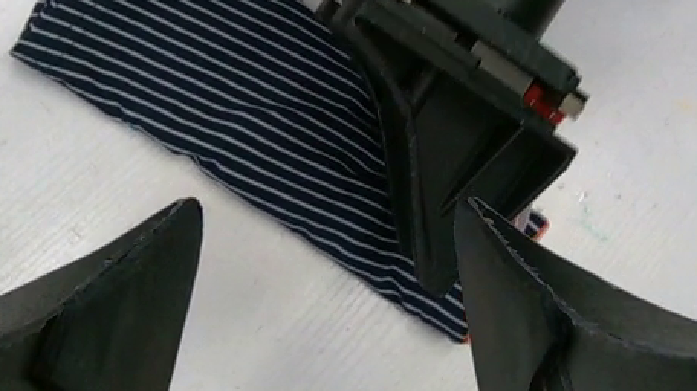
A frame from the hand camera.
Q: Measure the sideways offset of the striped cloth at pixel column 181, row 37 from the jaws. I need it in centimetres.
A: Roughly 7.7cm left for the striped cloth at pixel column 181, row 37.
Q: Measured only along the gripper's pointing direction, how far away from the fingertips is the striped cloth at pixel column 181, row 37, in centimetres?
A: That'd be 13.4cm.
